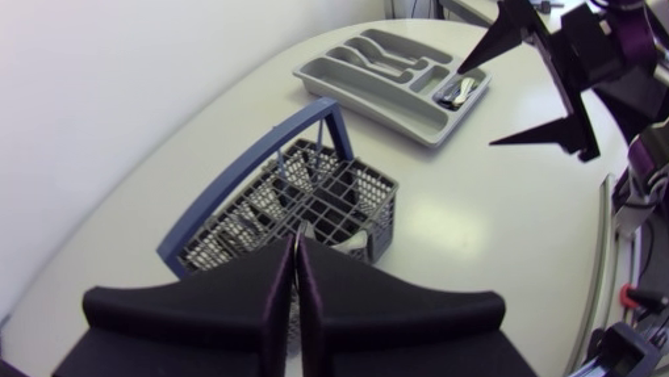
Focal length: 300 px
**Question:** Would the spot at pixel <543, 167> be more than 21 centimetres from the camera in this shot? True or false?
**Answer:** true

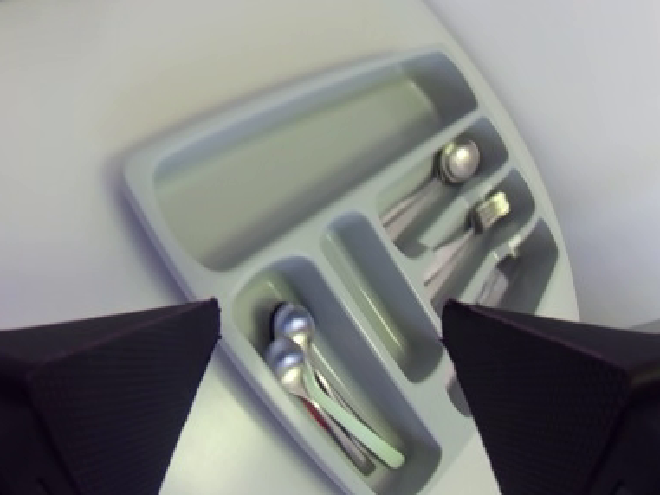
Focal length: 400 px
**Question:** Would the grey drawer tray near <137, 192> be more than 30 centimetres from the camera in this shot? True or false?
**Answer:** false

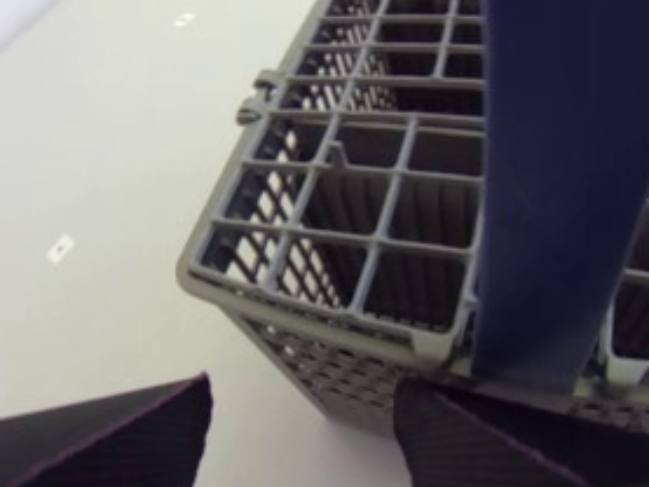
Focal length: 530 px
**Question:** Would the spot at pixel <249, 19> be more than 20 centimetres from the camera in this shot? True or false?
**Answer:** true

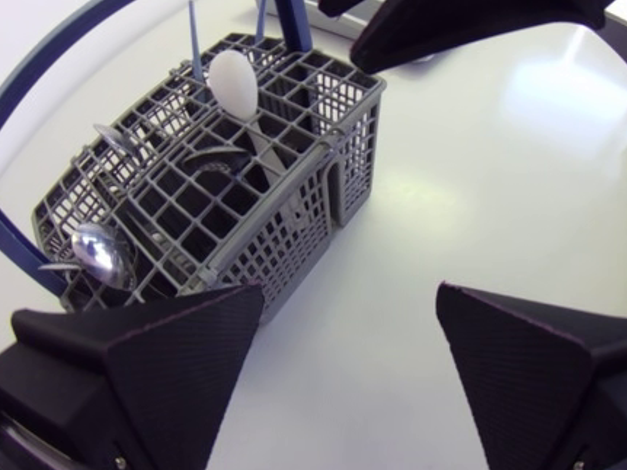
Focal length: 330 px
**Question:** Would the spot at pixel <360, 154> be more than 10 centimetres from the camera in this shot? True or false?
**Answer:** true

